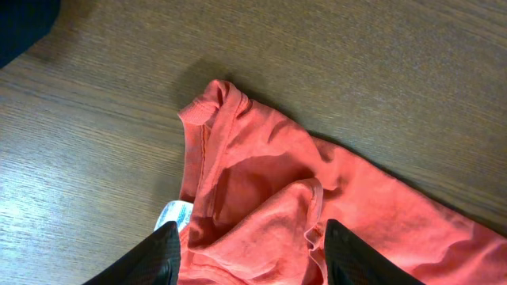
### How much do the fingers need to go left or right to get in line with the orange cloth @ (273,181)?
right by 0.7 in

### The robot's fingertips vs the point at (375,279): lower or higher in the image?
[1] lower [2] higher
[2] higher

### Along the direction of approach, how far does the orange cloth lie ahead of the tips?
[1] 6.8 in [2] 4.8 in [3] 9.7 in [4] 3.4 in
[2] 4.8 in

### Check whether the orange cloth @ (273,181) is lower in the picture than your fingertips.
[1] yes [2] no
[2] no

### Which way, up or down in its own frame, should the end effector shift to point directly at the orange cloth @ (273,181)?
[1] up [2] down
[2] down

